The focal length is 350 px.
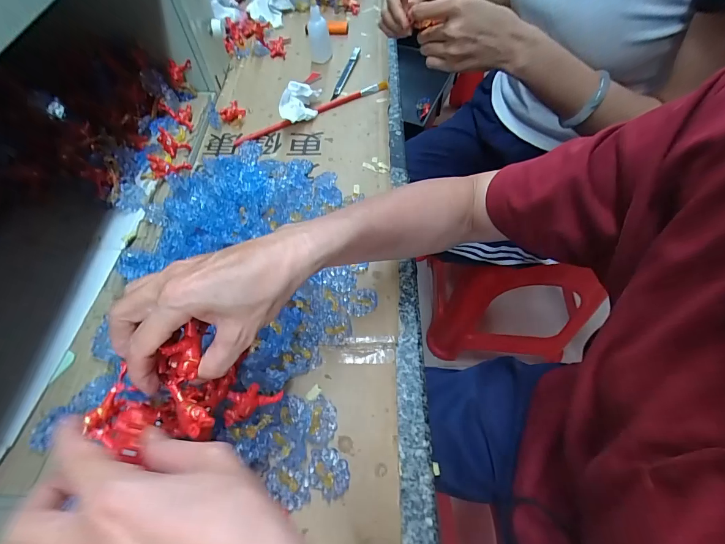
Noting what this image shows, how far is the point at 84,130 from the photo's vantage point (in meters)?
0.42

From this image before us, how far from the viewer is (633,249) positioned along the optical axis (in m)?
0.23

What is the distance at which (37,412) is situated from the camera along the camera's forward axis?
30.9cm

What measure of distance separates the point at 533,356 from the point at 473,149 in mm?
655

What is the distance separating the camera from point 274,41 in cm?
63.2

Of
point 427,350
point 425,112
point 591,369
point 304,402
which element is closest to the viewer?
point 591,369

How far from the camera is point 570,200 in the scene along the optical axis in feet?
0.84

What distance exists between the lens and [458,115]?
2.242 feet

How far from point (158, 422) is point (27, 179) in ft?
1.17

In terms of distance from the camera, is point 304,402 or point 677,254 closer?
point 677,254

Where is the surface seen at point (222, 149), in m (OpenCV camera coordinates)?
(-0.203, -0.178, 0.513)

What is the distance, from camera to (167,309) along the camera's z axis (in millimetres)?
210

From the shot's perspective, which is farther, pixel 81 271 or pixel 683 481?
pixel 81 271

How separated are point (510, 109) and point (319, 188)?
14.47 inches

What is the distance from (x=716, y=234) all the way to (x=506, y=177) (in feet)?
0.50

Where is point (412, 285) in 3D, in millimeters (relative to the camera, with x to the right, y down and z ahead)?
(56, 15, 395)

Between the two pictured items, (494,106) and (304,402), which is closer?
(304,402)

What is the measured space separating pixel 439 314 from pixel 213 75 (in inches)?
30.34

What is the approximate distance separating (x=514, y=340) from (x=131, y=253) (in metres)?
0.87

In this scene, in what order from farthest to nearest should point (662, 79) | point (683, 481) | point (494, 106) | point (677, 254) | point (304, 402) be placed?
point (494, 106) → point (662, 79) → point (304, 402) → point (677, 254) → point (683, 481)

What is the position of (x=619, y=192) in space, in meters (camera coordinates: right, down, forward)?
(0.170, -0.053, 0.234)

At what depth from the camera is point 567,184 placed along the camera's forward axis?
25.2cm

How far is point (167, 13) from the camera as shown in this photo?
46.9cm
